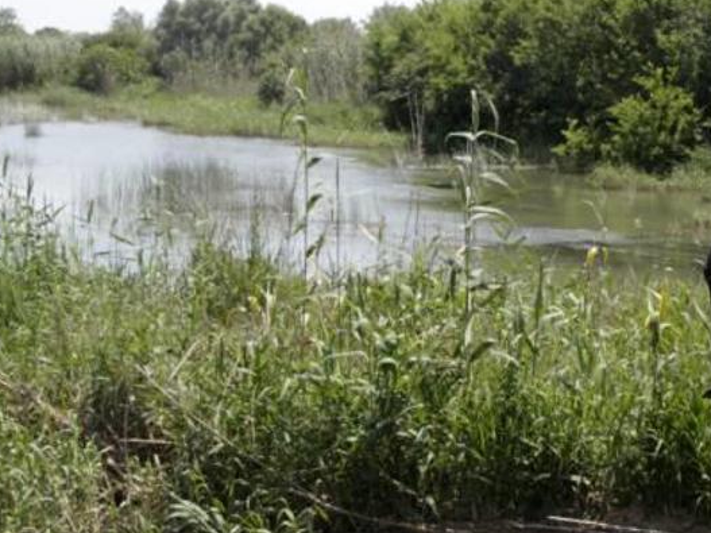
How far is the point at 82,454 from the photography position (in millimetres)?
5159

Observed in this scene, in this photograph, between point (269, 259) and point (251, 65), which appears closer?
point (269, 259)

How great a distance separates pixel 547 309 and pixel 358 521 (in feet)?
3.52

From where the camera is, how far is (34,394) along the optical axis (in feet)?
19.8

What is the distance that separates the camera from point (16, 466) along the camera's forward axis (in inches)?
202

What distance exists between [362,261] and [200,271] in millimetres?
2648

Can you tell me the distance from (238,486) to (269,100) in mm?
35080

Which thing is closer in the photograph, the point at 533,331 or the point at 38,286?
the point at 533,331

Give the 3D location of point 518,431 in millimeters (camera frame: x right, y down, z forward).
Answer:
(474, 479, 4627)

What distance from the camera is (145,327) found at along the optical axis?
244 inches

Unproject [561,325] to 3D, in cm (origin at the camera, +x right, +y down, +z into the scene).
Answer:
(69, 20, 531)

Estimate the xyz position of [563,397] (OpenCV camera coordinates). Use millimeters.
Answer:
(614, 388, 4701)

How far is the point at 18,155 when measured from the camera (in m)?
21.9

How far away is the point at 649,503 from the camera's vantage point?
183 inches

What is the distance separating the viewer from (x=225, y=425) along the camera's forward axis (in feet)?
16.2

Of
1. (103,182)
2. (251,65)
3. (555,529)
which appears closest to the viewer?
(555,529)

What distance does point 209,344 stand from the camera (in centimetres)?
577

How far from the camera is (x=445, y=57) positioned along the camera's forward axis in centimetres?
3328

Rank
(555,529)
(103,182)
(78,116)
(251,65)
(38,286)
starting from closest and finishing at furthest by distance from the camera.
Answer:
(555,529) → (38,286) → (103,182) → (78,116) → (251,65)

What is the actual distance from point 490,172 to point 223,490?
1401mm

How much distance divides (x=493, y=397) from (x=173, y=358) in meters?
1.54

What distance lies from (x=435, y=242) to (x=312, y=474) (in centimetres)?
156
